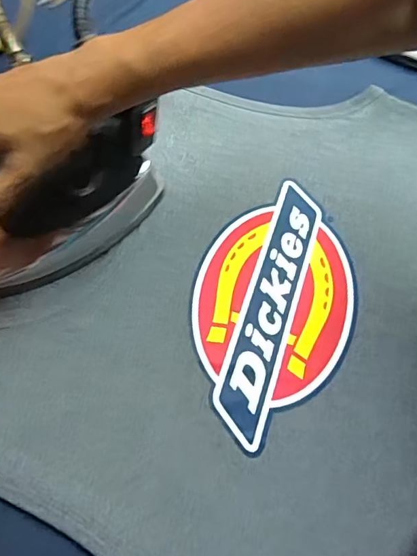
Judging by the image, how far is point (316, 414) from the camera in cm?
37.9

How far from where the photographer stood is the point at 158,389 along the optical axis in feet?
1.22

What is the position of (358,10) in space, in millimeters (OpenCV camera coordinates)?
(82, -145, 235)

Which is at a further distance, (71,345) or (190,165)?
(190,165)

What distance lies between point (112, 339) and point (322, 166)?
0.27 meters

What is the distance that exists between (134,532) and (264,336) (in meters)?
0.17

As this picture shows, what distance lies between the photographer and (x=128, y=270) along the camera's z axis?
0.40 meters

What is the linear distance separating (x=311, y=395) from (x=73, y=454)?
18.4 centimetres

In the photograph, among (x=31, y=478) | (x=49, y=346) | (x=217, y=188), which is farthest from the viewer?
(x=217, y=188)

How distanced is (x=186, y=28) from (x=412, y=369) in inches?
12.54

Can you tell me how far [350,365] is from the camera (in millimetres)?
397

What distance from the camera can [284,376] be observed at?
0.39m

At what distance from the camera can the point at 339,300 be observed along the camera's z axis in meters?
0.41

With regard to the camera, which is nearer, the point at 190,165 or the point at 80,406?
the point at 80,406

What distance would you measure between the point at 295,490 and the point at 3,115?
12.67 inches

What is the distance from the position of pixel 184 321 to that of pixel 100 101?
0.20m

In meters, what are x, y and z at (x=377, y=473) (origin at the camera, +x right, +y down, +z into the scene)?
(0.121, 0.138, 0.370)

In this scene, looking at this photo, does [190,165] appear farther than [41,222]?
Yes

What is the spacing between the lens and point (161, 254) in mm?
409

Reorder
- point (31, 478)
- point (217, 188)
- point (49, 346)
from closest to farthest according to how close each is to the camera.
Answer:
point (31, 478) < point (49, 346) < point (217, 188)

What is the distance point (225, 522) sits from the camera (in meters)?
0.35

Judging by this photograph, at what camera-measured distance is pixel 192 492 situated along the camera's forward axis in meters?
0.35

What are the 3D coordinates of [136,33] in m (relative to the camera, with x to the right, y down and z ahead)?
(-0.043, -0.145, 0.252)
